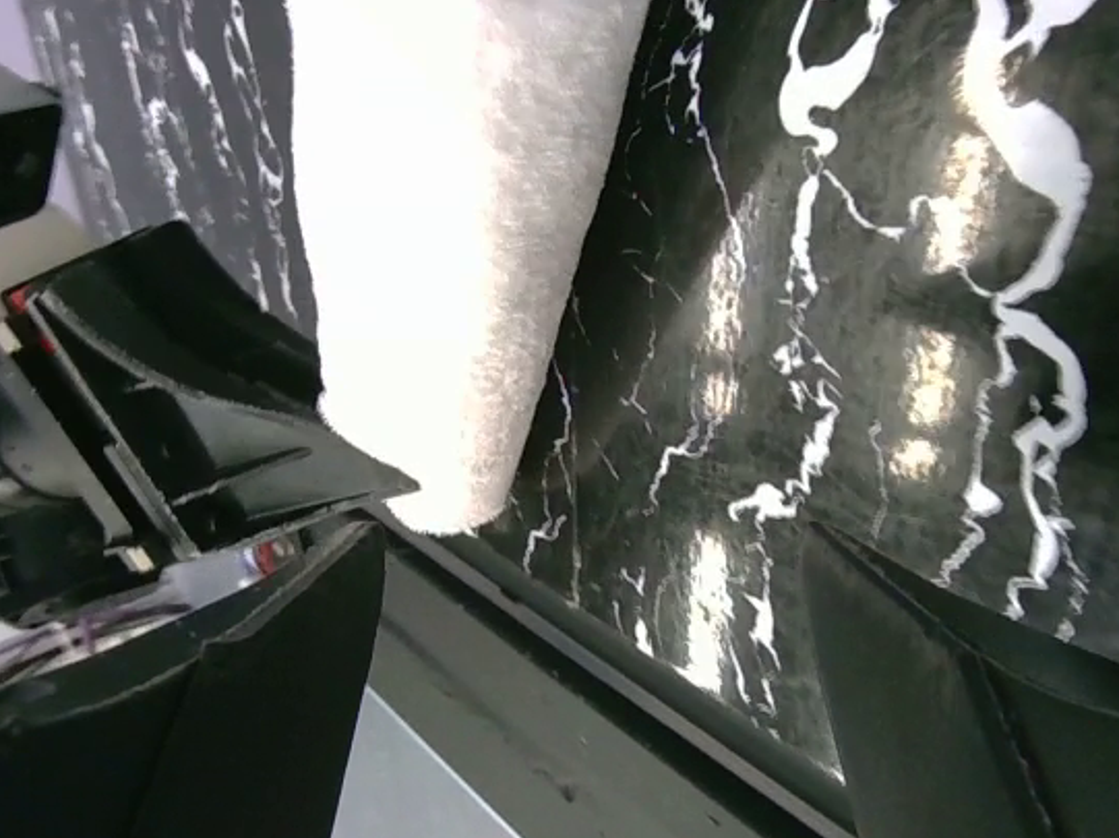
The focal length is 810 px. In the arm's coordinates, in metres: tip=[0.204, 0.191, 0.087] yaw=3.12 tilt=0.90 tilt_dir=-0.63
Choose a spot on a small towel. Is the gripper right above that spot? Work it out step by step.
Small towel: pixel (464, 50)
Going straight down, the gripper lands at: (814, 424)
Error right in the image ≈ -0.053 m
Error up in the image ≈ 0.084 m
Image right, in the arm's axes = (cos(yaw), sin(yaw)) = (cos(3.12), sin(3.12)) = (-1.000, 0.022)
Image up, in the arm's axes = (-sin(yaw), cos(yaw)) = (-0.022, -1.000)
Move = error right · image right + error up · image up = -0.053 · (-1.000, 0.022) + 0.084 · (-0.022, -1.000) = (0.051, -0.085) m
New position = tip + move = (0.204, 0.191) + (0.051, -0.085) = (0.255, 0.106) m
Distance to move = √(0.051² + (-0.085)²) = 0.099 m
Lined up (within 0.02 m)? 0.099 ≥ 0.02, so no
